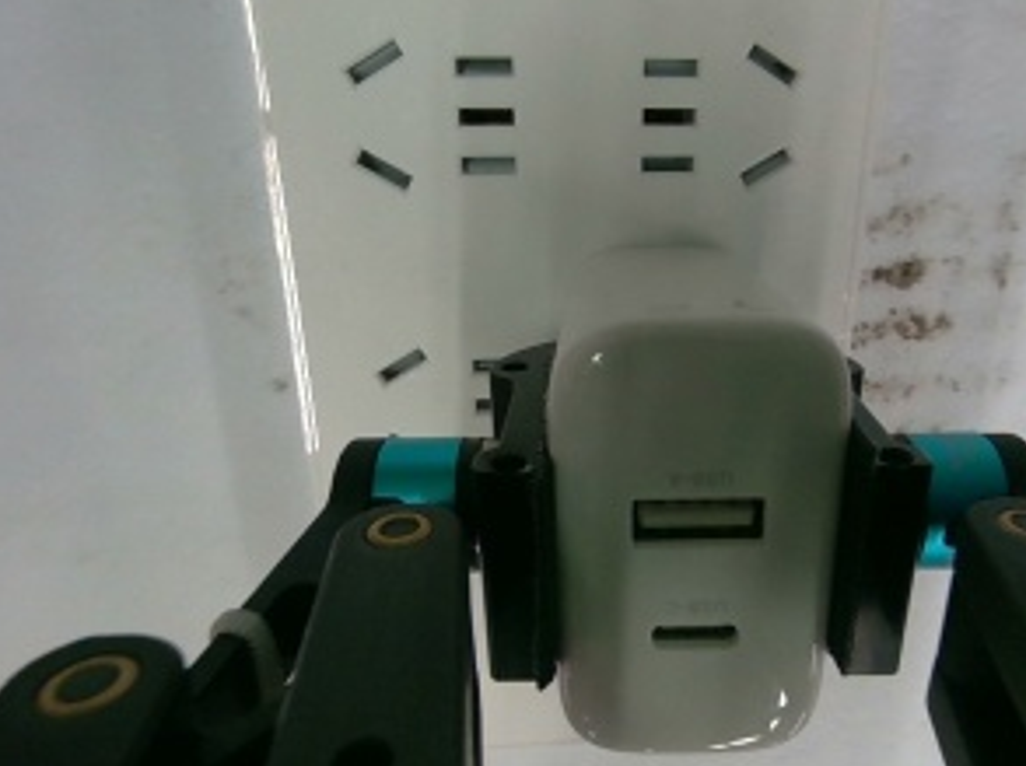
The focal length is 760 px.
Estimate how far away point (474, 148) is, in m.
0.10
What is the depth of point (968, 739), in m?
0.07
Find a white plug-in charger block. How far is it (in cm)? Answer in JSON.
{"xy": [702, 383], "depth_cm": 8.1}
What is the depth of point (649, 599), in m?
0.09
